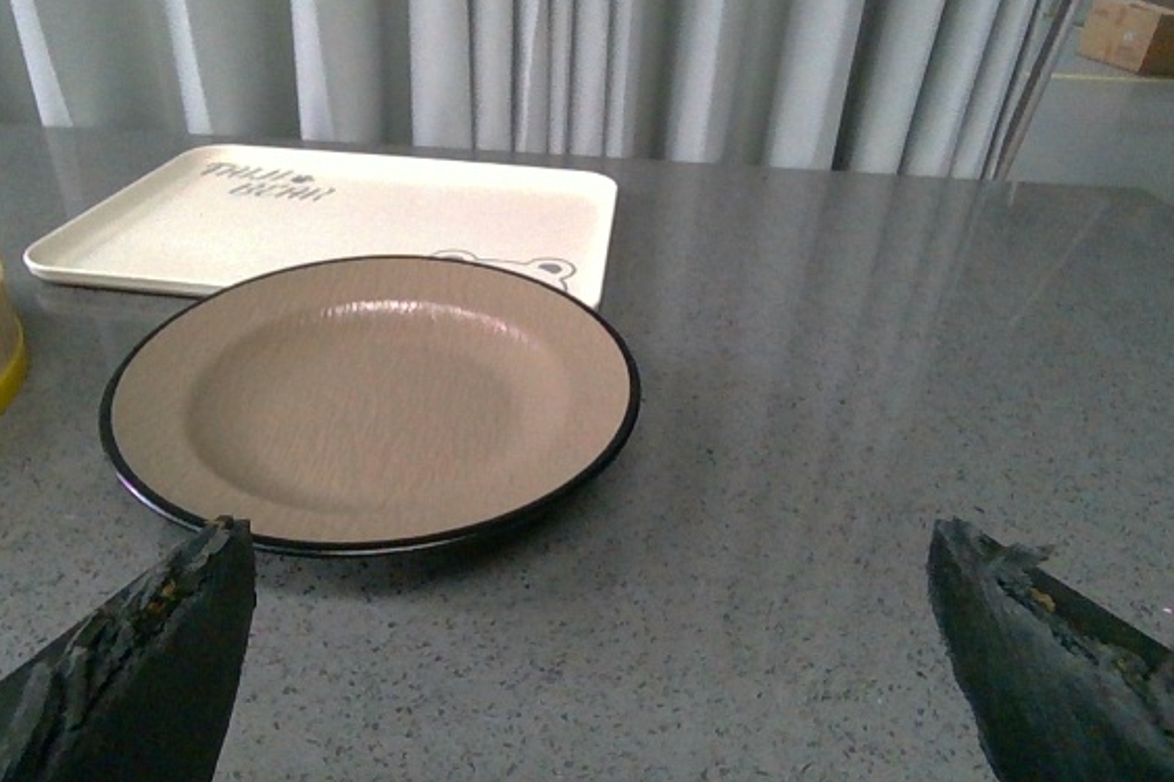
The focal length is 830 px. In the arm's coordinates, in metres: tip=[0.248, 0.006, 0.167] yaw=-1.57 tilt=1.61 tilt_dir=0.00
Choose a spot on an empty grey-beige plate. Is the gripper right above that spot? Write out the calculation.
Empty grey-beige plate: at (372, 397)
Spot straight below the gripper: below the picture
Gap right in the picture: about -0.073 m
Gap up in the picture: about 0.254 m
Picture right, in the arm's axes = (cos(yaw), sin(yaw)) = (cos(-1.57), sin(-1.57)) = (0.001, -1.000)
Picture up, in the arm's axes = (-sin(yaw), cos(yaw)) = (1.000, 0.001)
Move = gap right * picture right + gap up * picture up = -0.073 * (0.001, -1.000) + 0.254 * (1.000, 0.001) = (0.254, 0.073) m
New position = tip + move = (0.248, 0.006) + (0.254, 0.073) = (0.502, 0.079) m
Distance to move = sqrt(0.254^2 + 0.073^2) = 0.264 m
Lined up (within 0.02 m)? 0.264 >= 0.02, so no
